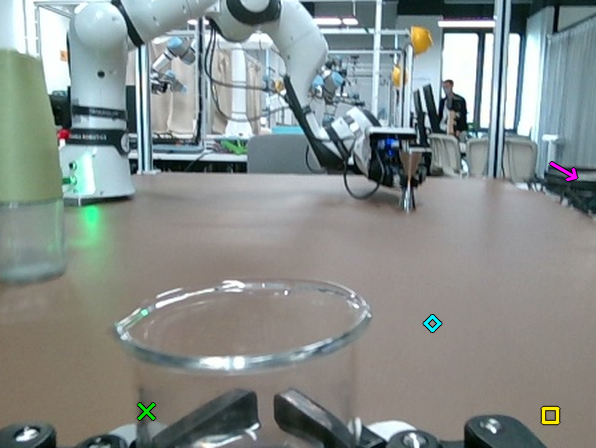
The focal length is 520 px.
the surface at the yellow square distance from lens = 303 mm
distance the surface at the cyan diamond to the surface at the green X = 374 mm
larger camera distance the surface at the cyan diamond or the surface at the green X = The surface at the cyan diamond
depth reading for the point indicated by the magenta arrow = 1317 mm
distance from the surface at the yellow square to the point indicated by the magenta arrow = 1187 mm
